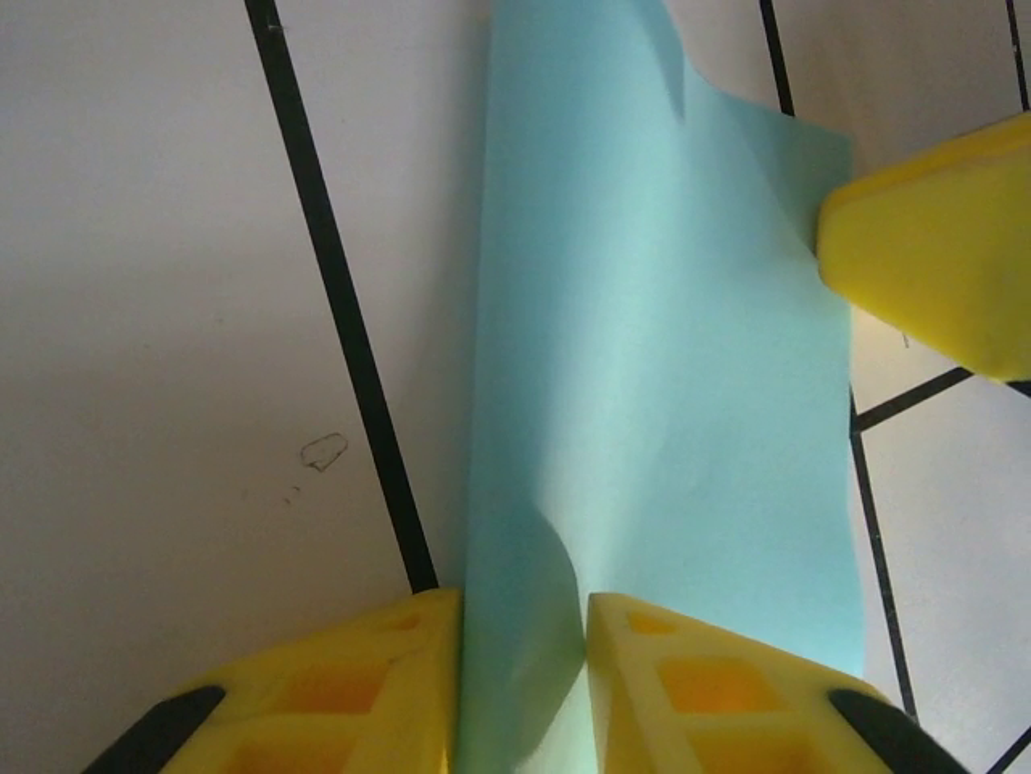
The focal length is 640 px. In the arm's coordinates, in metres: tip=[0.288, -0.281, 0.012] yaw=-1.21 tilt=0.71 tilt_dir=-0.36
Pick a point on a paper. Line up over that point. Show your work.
Paper: pixel (661, 418)
Spot straight below the gripper: (522, 623)
Gap right in the image ≈ 0.028 m
Gap up in the image ≈ 0.030 m
Image right, in the arm's axes = (cos(yaw), sin(yaw)) = (cos(-1.21), sin(-1.21)) = (0.353, -0.936)
Image up, in the arm's axes = (-sin(yaw), cos(yaw)) = (0.936, 0.353)
Move = gap right · image right + gap up · image up = 0.028 · (0.353, -0.936) + 0.030 · (0.936, 0.353) = (0.038, -0.016) m
Target = tip + move = (0.288, -0.281) + (0.038, -0.016) = (0.326, -0.297) m
Distance to move = √(0.038² + (-0.016)²) = 0.041 m
Lined up before the move (within 0.02 m)? 0.041 ≥ 0.02, so no
